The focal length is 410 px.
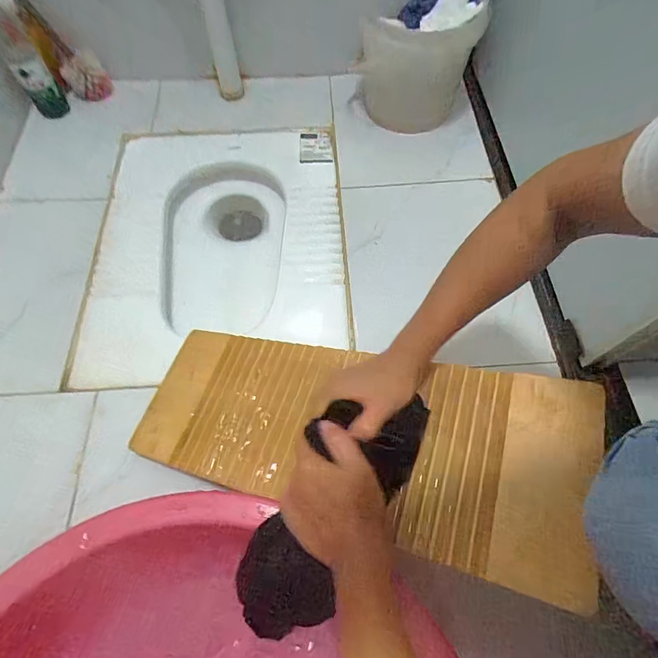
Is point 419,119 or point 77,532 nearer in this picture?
point 77,532

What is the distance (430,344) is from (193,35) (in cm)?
107.3

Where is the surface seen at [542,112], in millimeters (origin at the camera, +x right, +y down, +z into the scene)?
(562, -568, 1067)

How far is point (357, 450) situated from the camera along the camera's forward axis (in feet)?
1.114

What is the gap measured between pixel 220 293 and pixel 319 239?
24.4cm

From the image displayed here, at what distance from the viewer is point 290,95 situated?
43.90 inches

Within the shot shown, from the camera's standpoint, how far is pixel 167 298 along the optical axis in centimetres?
76.6

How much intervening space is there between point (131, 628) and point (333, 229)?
646 mm

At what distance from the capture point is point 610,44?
883mm

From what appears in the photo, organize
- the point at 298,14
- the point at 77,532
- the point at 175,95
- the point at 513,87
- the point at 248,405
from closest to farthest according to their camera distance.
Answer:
the point at 77,532
the point at 248,405
the point at 298,14
the point at 513,87
the point at 175,95

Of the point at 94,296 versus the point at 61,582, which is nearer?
the point at 61,582

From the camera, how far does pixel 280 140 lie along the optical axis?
2.915 ft

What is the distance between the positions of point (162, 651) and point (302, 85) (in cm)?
117.8

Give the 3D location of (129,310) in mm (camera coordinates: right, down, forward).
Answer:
(-347, -31, 707)

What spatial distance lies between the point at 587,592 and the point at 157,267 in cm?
77.3

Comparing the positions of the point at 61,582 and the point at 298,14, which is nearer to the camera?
the point at 61,582

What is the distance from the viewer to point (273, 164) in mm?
883

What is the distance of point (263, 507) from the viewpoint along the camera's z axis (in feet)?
1.342

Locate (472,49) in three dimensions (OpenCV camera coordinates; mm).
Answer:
(289, -561, 814)

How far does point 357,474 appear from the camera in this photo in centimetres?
33.1

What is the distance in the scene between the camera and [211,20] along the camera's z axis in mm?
842

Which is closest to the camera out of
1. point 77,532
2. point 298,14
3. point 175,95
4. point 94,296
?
point 77,532

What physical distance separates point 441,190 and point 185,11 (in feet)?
2.424
